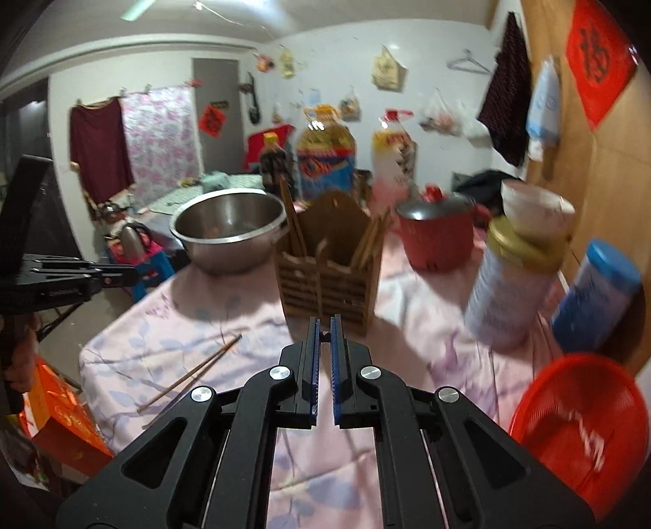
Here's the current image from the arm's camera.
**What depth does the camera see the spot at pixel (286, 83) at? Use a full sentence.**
The photo places the spot at pixel (286, 83) at a depth of 2.463 m.

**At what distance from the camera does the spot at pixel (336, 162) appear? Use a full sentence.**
The z-distance from the camera to the spot at pixel (336, 162) is 0.613 m.

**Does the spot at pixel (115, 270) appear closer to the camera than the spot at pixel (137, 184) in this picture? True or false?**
True.

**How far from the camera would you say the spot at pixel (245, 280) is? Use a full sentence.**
The spot at pixel (245, 280) has a depth from the camera of 0.493 m.

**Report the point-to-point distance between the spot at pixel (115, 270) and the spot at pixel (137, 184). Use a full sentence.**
Taking depth into account, the spot at pixel (115, 270) and the spot at pixel (137, 184) are 2.446 m apart.

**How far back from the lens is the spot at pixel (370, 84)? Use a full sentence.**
The photo places the spot at pixel (370, 84) at a depth of 2.081 m.

